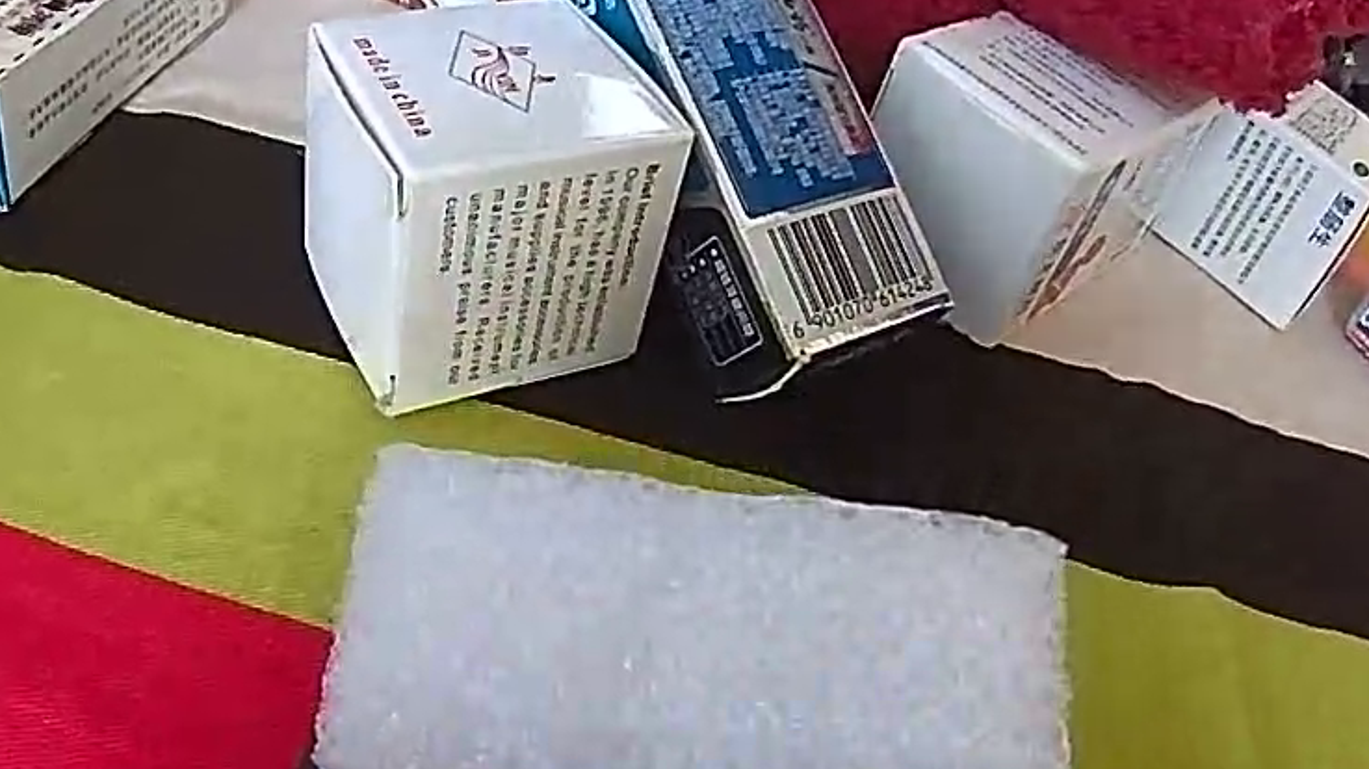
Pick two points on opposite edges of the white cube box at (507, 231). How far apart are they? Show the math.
Real size ≈ 5.4 cm
Edge pixels: (461, 6), (538, 381)
Size in pixels = √((538 - 461)² + (381 - 6)²) = 383 px
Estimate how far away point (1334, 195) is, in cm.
19.7
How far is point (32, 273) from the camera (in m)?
0.156
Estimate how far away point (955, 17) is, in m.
0.190
